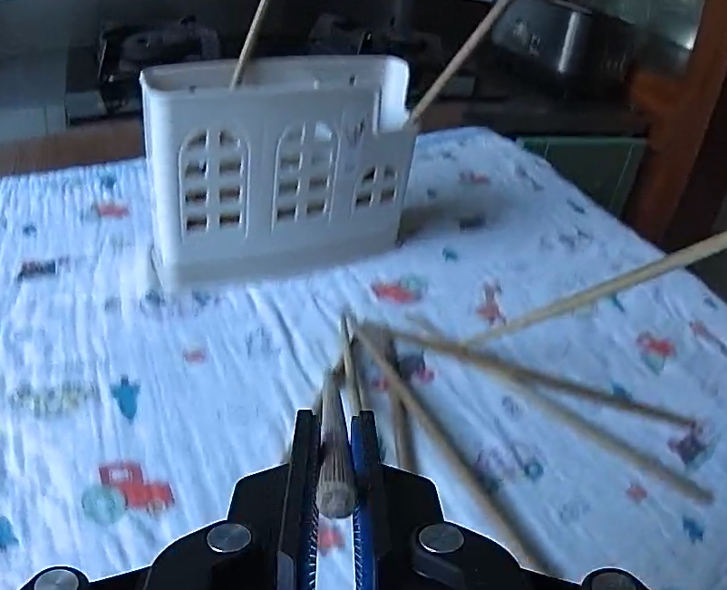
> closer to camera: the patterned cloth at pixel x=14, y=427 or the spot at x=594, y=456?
the patterned cloth at pixel x=14, y=427
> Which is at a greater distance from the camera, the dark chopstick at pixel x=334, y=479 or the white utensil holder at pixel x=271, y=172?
the white utensil holder
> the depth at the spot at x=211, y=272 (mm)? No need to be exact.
around 380 millimeters
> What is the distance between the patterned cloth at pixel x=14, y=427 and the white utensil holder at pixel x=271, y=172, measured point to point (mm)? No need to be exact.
around 223 millimeters
